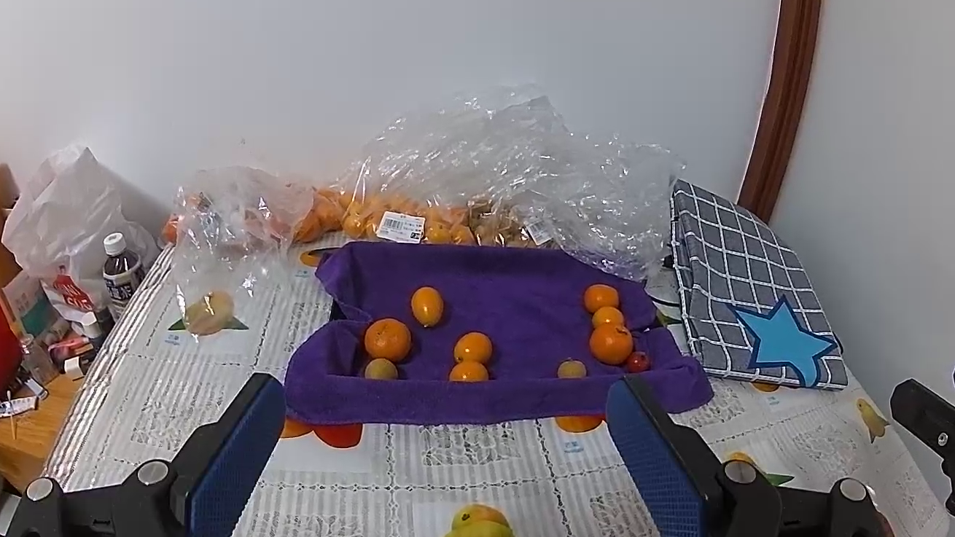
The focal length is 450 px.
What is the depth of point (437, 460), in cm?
32.1
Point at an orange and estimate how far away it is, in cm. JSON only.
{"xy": [386, 338], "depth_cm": 38.6}
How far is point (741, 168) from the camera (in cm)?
70.5
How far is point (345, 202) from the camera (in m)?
0.59
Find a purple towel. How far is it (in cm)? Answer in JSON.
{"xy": [520, 296], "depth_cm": 49.9}
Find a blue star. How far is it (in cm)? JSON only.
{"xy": [779, 338], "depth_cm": 42.7}
